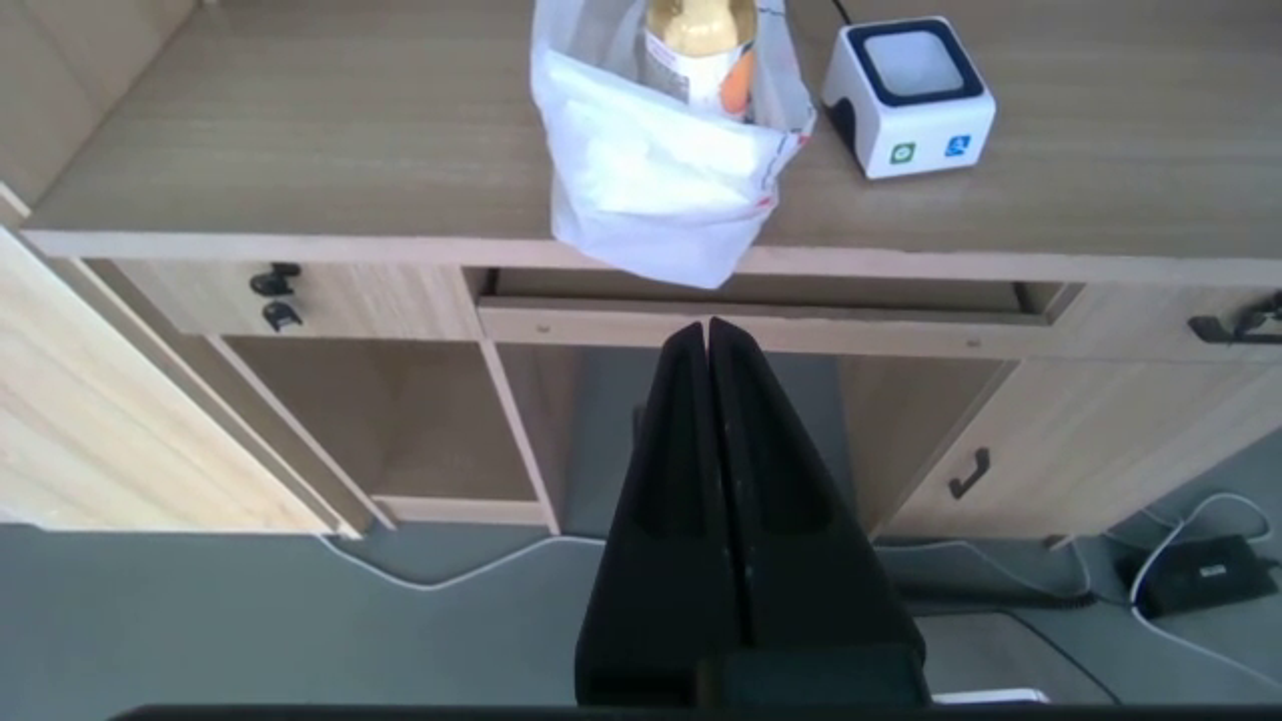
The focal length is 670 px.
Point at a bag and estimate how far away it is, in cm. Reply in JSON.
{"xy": [652, 139], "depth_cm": 40.8}
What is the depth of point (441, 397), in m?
1.148
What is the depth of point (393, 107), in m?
0.597
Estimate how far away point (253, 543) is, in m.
1.143
